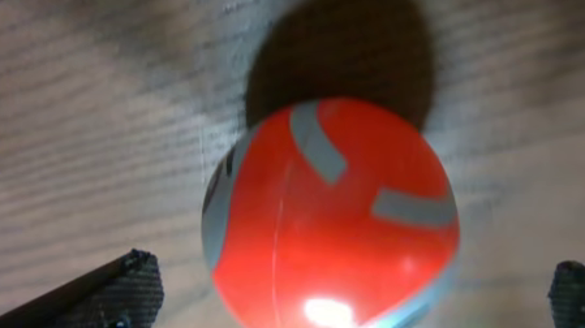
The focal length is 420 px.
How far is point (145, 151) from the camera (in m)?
0.126
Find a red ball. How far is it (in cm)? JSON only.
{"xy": [331, 229], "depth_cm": 8.1}
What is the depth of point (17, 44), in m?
0.106
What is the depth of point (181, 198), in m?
0.137
